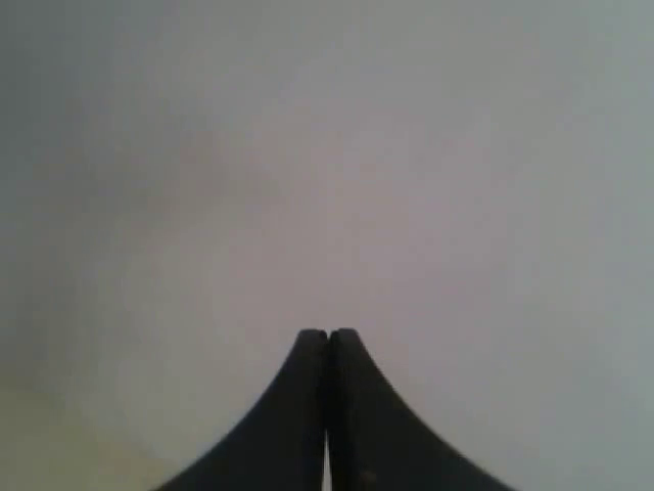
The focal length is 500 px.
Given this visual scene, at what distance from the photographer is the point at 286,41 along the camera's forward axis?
0.42m

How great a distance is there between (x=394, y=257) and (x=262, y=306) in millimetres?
130

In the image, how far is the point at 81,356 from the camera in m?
0.51

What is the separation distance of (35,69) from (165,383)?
31.7cm

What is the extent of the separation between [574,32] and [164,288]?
16.08 inches

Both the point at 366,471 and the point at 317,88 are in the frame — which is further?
the point at 317,88

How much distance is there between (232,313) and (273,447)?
1.337ft

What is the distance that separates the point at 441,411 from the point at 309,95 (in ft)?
1.00

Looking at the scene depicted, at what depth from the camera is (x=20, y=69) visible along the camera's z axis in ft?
1.52

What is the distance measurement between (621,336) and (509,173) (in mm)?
161

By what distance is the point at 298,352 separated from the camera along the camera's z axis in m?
0.10

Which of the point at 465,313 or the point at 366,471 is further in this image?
the point at 465,313

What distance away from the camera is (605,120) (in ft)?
1.29

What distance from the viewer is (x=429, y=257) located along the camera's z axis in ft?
1.40

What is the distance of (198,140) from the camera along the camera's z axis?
443 millimetres

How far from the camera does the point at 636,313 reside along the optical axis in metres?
0.41

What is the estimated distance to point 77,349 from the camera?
512mm

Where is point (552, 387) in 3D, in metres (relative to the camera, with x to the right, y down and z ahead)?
(0.192, 0.138, 0.431)

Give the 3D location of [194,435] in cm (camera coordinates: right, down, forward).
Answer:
(-13.0, 20.9, 50.4)

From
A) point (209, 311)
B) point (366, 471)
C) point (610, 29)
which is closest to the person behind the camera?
point (366, 471)

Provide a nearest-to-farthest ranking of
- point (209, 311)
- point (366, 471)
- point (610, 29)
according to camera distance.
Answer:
point (366, 471)
point (610, 29)
point (209, 311)

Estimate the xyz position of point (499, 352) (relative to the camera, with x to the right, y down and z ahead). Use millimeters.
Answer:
(148, 109, 434)
